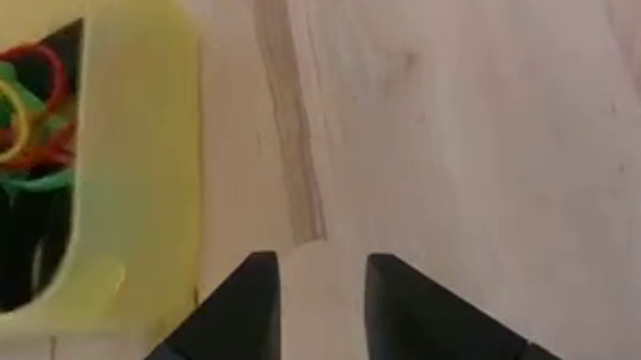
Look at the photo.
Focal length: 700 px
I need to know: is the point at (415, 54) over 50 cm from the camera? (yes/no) No
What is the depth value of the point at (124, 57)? About 18.2 cm from the camera.
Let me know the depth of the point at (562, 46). That's 19.3 cm.
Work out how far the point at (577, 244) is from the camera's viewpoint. Roughly 17.7 cm from the viewpoint.
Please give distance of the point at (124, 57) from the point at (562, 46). About 11.8 cm, straight-line.
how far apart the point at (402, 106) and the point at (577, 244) Looks like 6.0 cm.
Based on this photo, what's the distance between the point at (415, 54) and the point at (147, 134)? Best guess: 8.1 cm.
